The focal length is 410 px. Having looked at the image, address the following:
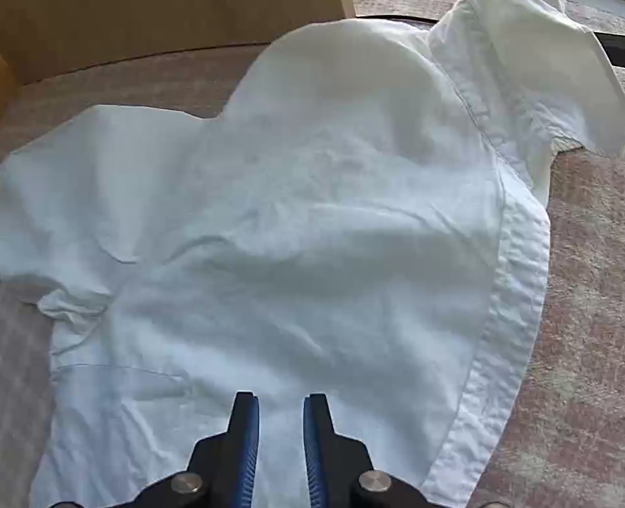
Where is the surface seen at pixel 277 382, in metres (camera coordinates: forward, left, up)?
(0.171, 0.015, -0.056)

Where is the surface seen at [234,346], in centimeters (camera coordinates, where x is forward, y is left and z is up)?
(18.1, 3.6, -4.3)

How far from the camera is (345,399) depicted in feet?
0.524

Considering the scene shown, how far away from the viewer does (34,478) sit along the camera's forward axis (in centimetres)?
20.8

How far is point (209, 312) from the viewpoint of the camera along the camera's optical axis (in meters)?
0.190

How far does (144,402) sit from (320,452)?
13.0 cm

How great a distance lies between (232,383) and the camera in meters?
0.174

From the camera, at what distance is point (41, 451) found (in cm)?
22.2

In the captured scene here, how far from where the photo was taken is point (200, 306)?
192 millimetres

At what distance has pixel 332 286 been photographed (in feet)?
0.573

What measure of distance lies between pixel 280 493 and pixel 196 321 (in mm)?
92

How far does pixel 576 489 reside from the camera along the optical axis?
0.131 meters

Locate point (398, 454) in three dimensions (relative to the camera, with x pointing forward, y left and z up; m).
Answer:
(0.143, -0.036, -0.078)

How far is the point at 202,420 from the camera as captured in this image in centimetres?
17.1
